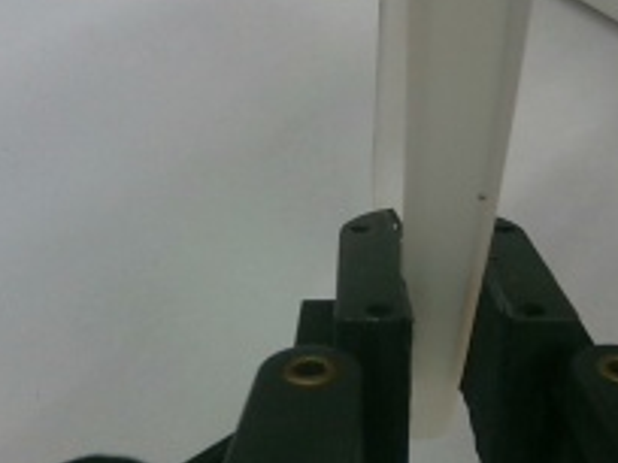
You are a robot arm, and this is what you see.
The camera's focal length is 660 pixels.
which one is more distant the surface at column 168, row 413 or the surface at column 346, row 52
the surface at column 346, row 52
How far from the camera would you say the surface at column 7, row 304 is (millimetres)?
190 millimetres
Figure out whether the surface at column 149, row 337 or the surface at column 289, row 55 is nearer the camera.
the surface at column 149, row 337
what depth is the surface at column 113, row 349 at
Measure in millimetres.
183 millimetres
